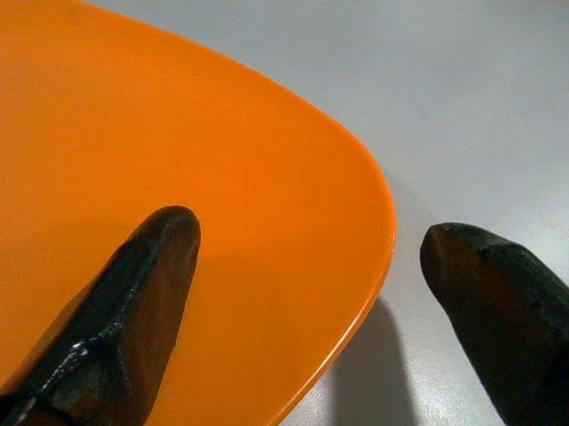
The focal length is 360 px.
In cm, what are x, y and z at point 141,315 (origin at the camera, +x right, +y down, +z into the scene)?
(-2.6, 1.9, 6.5)

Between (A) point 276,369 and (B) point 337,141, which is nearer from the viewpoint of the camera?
(A) point 276,369

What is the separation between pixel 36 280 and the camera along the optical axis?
0.099 m

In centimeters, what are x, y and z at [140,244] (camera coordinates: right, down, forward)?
(-2.9, 0.7, 7.2)

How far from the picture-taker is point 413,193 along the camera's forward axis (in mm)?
147

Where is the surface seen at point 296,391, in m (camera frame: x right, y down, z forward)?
(0.003, 0.040, 0.079)

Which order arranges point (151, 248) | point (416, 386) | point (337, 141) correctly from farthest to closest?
point (337, 141), point (416, 386), point (151, 248)

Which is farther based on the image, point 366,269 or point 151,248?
point 366,269

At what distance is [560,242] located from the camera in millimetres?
143

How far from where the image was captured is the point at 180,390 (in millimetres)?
81

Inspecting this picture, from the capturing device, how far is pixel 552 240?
0.472 ft

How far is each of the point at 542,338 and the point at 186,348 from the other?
74 millimetres

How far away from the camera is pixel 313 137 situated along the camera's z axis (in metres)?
0.139

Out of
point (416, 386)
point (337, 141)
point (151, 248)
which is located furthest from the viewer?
point (337, 141)

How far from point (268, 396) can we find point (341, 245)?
0.149 ft

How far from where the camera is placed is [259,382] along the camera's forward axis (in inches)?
3.20

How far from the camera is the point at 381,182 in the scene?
121mm

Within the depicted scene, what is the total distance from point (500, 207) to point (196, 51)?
0.157 m

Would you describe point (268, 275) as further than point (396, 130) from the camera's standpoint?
No

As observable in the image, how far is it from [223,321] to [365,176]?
6.7 cm

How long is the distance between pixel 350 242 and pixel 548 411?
56 mm

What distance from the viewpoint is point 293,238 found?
0.360 feet
